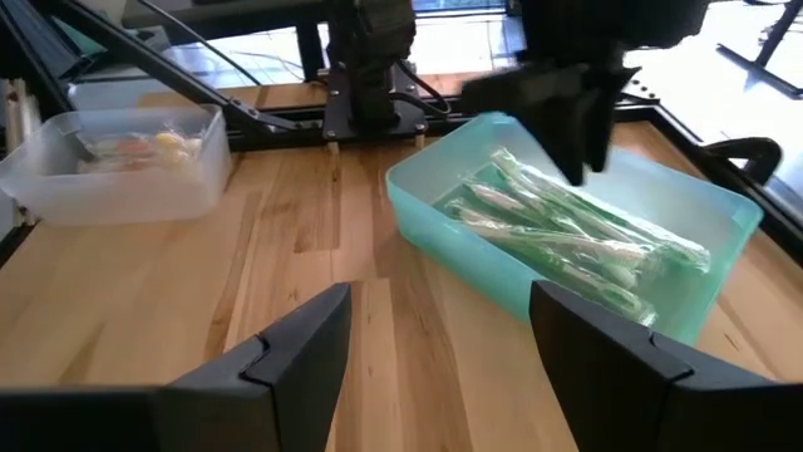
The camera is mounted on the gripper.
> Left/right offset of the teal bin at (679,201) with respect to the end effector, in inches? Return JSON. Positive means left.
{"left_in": -9.0}
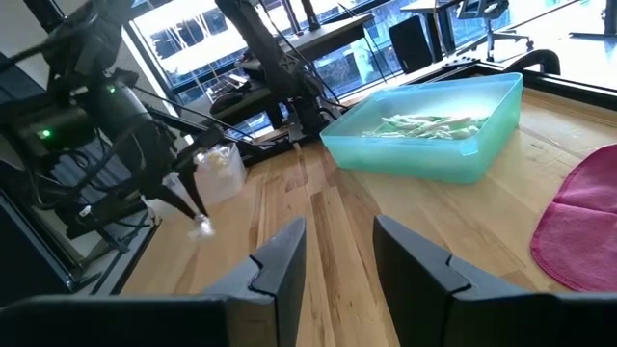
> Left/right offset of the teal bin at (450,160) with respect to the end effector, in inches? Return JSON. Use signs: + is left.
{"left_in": -5.9}
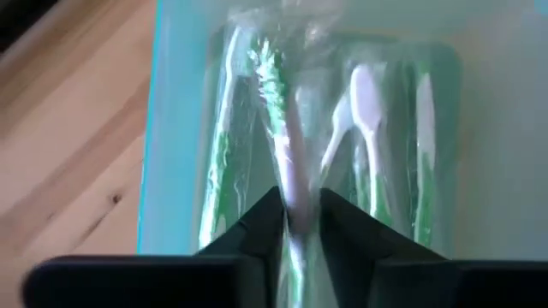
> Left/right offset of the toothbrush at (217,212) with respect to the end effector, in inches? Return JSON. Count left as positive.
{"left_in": 1.7}
